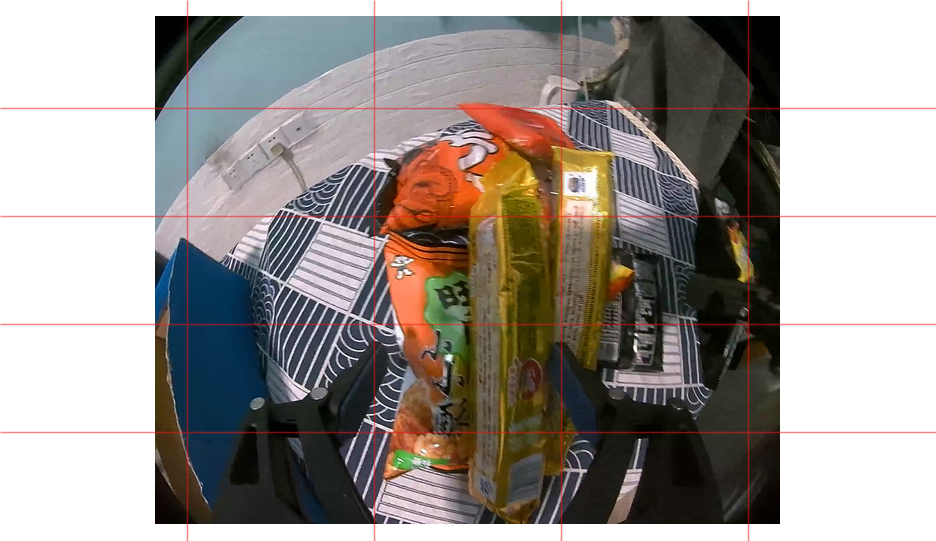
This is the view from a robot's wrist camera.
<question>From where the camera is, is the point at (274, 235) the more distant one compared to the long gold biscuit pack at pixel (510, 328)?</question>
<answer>yep</answer>
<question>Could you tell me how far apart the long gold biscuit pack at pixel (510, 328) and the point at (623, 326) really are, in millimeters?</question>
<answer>~112 mm</answer>
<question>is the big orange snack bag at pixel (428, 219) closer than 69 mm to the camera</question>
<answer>nope</answer>
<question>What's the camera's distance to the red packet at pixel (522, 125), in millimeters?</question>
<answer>~152 mm</answer>
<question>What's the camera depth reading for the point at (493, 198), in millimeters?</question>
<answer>~121 mm</answer>
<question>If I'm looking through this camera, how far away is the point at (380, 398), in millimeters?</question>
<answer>~152 mm</answer>
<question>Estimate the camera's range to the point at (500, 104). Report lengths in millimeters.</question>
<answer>~716 mm</answer>
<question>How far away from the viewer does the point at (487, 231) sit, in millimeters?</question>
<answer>~118 mm</answer>
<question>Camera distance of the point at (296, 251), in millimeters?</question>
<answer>~192 mm</answer>
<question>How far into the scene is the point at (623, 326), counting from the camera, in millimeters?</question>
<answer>~151 mm</answer>
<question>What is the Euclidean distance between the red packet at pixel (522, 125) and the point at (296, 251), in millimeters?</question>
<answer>~231 mm</answer>
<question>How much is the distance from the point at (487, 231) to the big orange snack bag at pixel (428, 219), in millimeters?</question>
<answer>~46 mm</answer>
